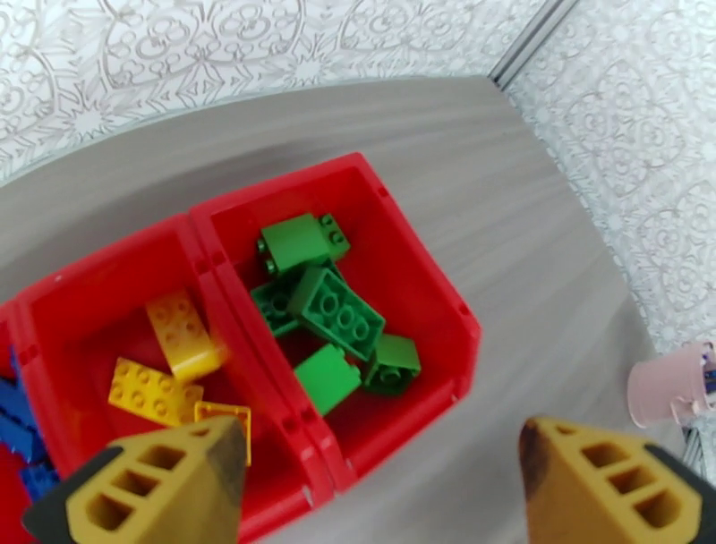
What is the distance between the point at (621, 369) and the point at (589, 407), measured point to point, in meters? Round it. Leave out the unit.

0.09

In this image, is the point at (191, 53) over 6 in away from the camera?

yes

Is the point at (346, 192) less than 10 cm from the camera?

no

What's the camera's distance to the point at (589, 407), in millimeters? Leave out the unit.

328

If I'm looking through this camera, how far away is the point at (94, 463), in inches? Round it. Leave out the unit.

2

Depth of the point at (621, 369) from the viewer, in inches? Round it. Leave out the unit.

15

